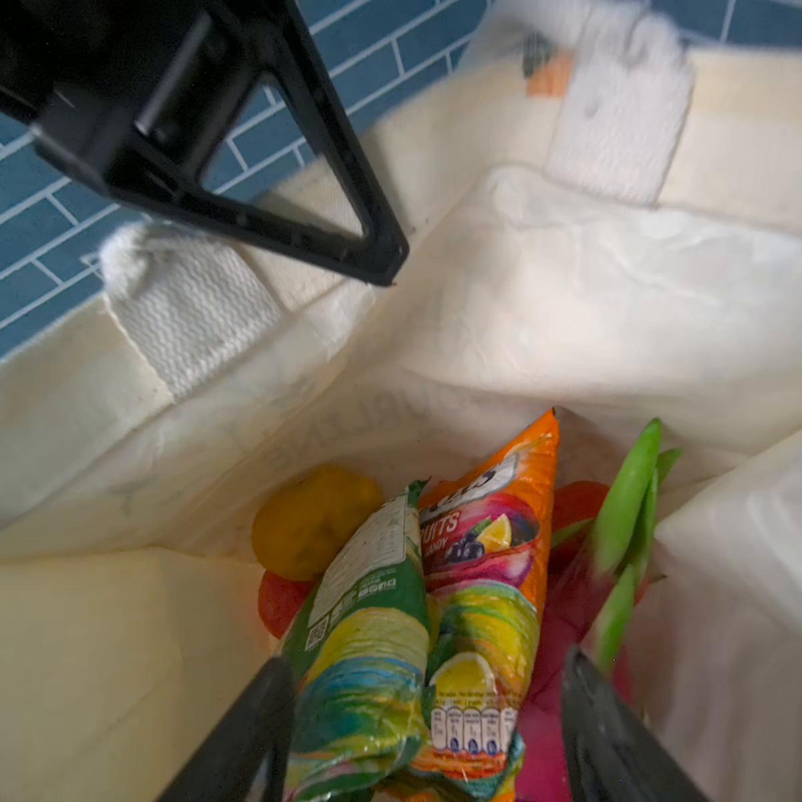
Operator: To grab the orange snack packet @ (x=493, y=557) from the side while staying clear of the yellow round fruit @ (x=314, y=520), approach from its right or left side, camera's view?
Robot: right
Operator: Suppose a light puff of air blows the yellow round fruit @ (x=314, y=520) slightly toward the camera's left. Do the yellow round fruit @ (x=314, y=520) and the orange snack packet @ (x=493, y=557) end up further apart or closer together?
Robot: further apart
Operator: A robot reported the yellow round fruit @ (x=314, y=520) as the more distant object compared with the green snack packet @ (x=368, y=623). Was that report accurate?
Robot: yes
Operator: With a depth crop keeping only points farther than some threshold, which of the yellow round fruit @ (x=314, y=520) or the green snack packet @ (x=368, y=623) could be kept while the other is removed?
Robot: the yellow round fruit
